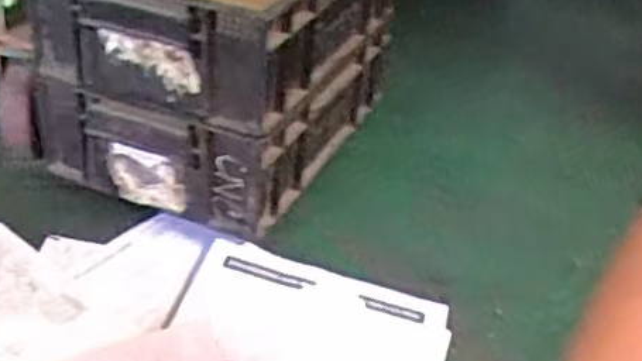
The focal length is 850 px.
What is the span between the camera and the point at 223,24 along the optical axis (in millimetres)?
674

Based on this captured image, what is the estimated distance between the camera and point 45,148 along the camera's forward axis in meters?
0.81

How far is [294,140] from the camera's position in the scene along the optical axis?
0.76 m

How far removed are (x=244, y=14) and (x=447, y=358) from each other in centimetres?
32.4

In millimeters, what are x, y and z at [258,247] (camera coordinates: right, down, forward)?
(-57, 61, 772)

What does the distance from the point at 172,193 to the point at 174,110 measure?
0.306 feet

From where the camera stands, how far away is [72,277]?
2.389 ft

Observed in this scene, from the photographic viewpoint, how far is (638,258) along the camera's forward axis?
35.2 centimetres

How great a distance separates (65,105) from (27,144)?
79 millimetres

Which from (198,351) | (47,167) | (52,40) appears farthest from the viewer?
(47,167)

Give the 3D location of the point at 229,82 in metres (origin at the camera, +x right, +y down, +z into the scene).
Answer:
(-0.078, -0.083, 0.713)

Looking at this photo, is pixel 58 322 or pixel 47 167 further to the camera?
pixel 47 167

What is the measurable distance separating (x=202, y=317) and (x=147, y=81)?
20.9 cm

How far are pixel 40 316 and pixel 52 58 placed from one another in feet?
0.75

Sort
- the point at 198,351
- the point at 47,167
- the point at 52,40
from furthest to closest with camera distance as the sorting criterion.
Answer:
the point at 47,167, the point at 52,40, the point at 198,351

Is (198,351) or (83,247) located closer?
(198,351)

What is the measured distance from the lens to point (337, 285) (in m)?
0.75

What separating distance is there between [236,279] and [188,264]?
2.14 inches

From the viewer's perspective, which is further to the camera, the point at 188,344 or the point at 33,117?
the point at 33,117

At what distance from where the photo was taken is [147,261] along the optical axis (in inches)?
29.98

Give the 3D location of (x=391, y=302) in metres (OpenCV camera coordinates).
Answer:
(0.060, 0.106, 0.746)

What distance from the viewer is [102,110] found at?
0.75m

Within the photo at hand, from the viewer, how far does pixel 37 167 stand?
829mm
